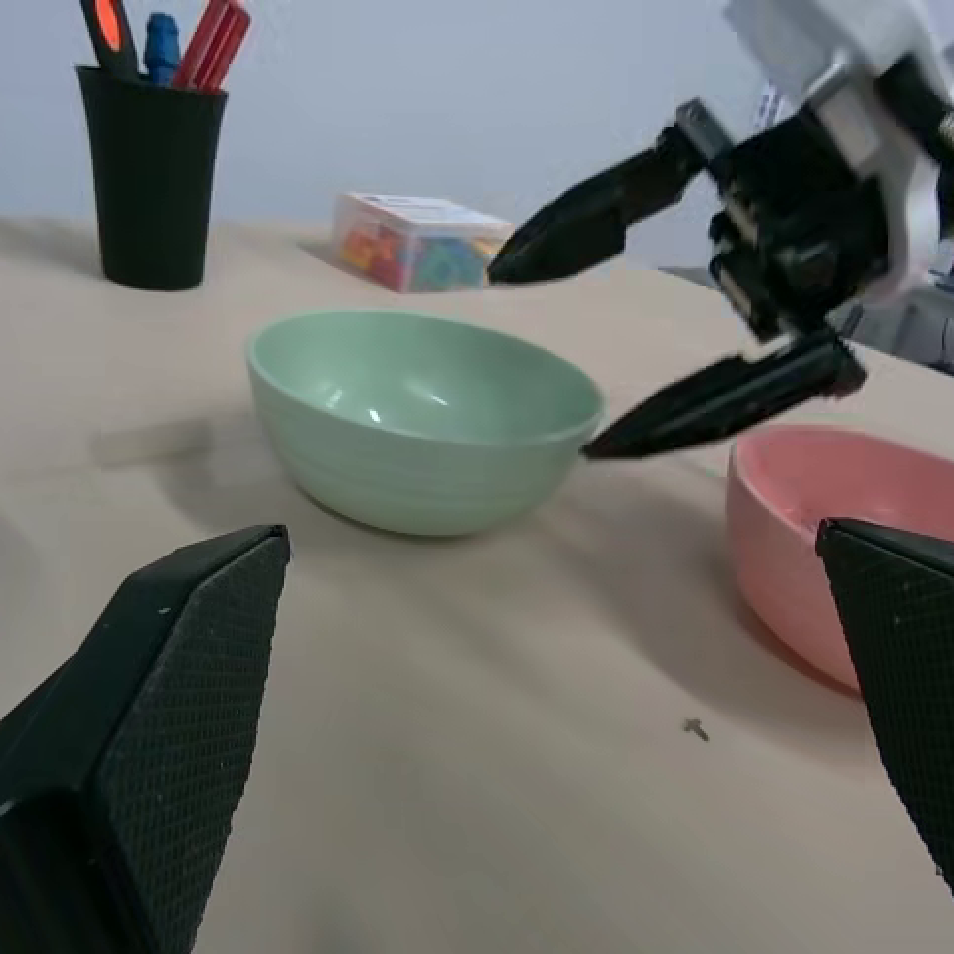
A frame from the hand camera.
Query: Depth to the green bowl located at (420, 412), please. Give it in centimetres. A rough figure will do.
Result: Estimated at 36 centimetres.
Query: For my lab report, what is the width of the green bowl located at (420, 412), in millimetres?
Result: About 113 millimetres across.
